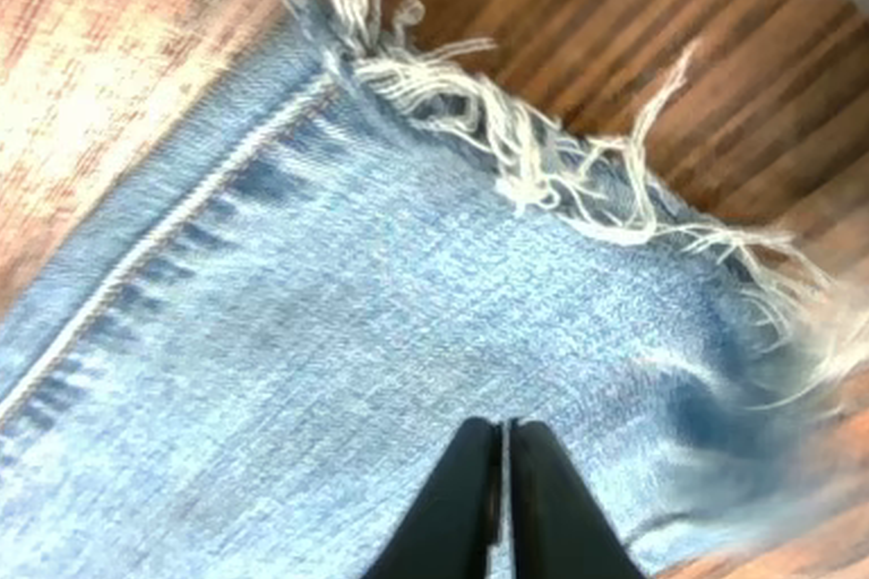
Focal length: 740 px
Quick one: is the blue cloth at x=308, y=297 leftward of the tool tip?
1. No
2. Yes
2. Yes
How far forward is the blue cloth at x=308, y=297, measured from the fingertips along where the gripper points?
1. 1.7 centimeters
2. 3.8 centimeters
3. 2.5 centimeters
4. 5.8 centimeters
2. 3.8 centimeters
